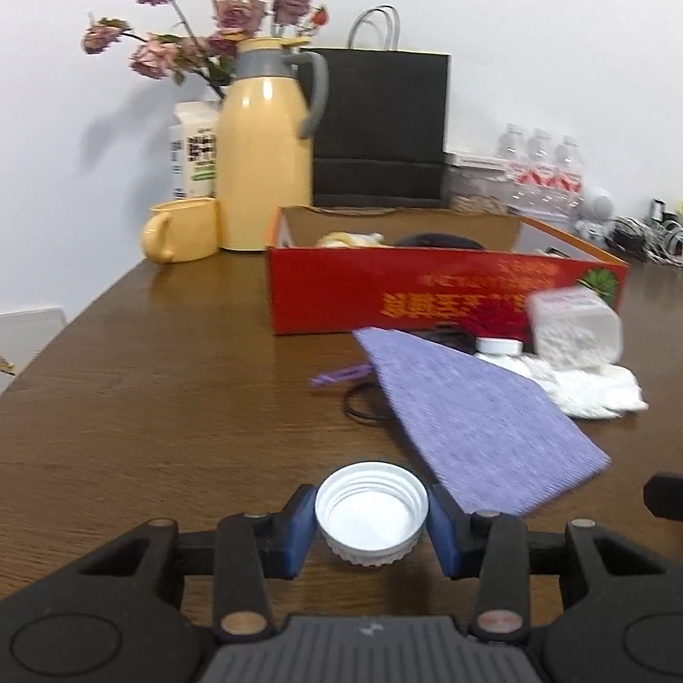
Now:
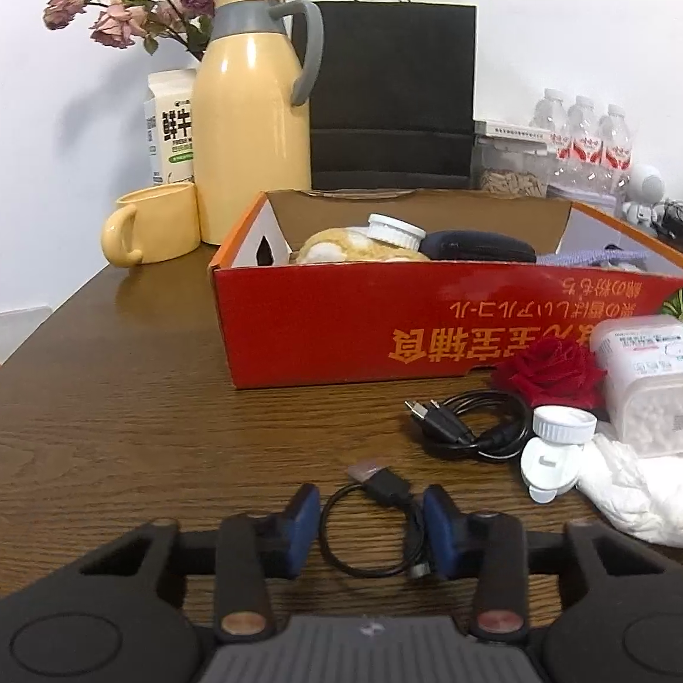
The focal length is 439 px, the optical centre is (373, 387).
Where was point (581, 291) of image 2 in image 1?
[513, 269]
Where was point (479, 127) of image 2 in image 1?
[449, 158]
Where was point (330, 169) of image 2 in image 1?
[324, 192]
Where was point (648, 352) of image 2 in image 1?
[557, 304]
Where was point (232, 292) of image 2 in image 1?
[281, 265]
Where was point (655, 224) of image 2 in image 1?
[606, 238]
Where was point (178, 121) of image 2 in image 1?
[201, 146]
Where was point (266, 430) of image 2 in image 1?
[300, 357]
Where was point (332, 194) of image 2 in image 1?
[332, 211]
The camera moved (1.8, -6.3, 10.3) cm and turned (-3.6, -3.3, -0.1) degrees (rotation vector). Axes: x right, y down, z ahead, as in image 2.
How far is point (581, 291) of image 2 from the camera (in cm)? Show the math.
In image 1: (513, 269)
Lens distortion: too large to triangulate
Depth by eye ≈ 22.0 cm
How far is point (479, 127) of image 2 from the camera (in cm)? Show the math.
In image 1: (449, 158)
Lens distortion: too large to triangulate
Depth by eye ≈ 50.5 cm
